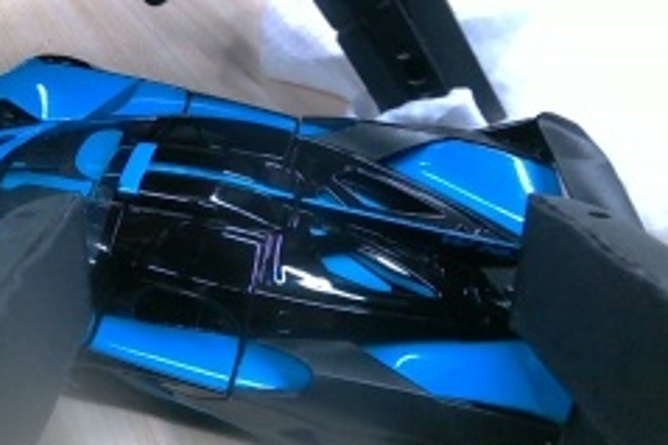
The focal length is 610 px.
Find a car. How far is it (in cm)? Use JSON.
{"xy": [303, 242], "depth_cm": 10.1}
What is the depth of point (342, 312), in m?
0.099
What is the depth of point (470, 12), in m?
0.195
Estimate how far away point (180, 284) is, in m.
0.100
